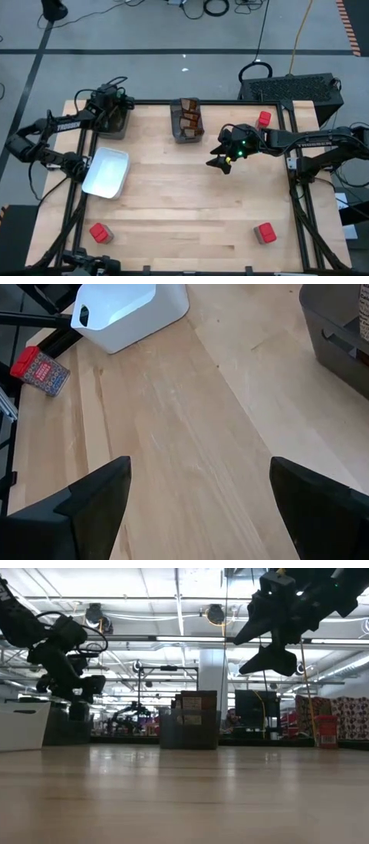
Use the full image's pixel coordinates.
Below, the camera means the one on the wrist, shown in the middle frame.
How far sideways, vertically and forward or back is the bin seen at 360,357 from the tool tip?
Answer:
0.134 m right, 0.036 m up and 0.105 m forward
